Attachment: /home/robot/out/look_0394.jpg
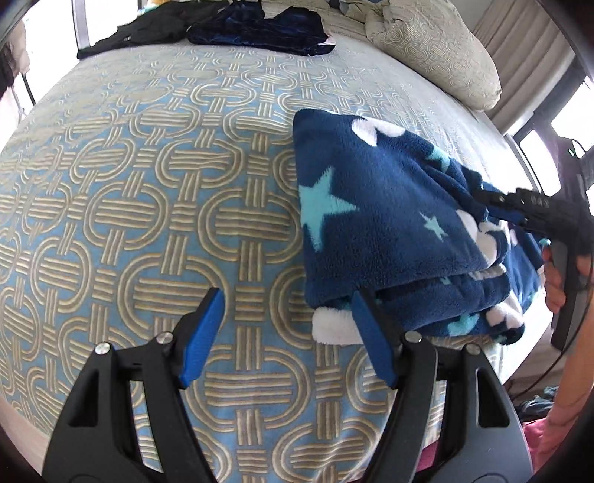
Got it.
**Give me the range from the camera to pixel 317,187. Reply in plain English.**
It's roughly 0.158m from the lens.

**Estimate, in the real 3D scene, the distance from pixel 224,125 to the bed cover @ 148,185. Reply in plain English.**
Straight line: 0.103m.

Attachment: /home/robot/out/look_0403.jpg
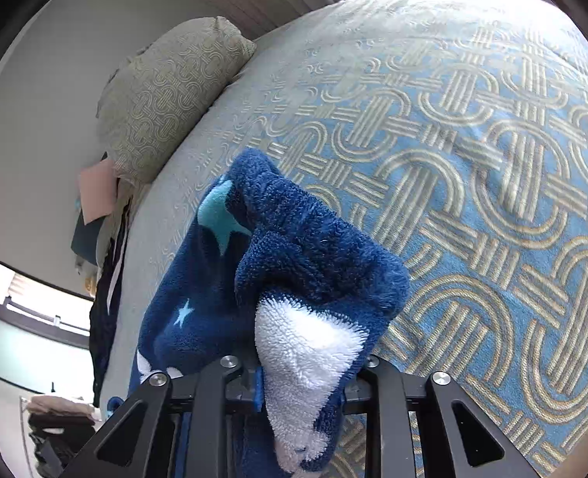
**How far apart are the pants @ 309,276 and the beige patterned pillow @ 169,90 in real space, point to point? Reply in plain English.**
Straight line: 0.730m.

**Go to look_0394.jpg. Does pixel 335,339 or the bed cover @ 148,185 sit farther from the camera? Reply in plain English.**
The bed cover @ 148,185 lies farther out.

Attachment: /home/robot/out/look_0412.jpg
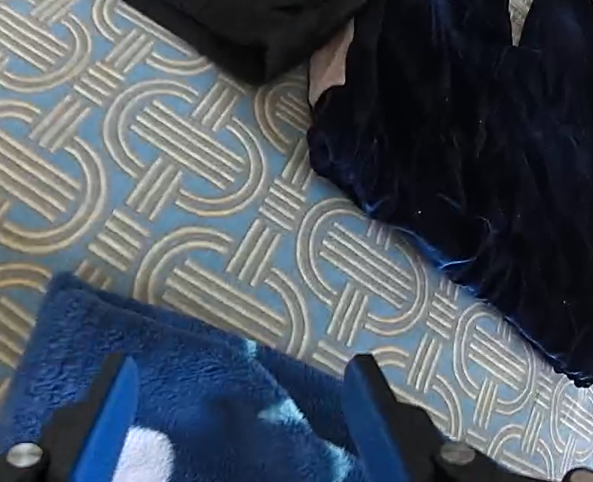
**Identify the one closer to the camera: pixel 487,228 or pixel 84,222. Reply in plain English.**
Pixel 84,222 sits closer.

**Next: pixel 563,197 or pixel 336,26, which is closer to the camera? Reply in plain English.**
Closer: pixel 336,26

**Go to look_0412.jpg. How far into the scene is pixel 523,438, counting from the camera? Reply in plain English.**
It's 0.263m away.

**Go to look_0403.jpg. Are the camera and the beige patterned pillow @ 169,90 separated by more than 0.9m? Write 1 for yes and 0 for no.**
0

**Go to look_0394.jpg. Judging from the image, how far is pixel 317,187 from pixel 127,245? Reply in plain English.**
Roughly 0.151m.

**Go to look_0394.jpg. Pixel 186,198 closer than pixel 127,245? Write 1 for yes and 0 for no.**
0

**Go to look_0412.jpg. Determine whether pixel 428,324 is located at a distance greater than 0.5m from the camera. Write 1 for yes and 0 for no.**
0

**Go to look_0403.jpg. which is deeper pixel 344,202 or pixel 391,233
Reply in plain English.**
Pixel 344,202 is the farther one.

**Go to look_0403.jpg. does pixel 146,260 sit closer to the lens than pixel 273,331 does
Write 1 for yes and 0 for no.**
0

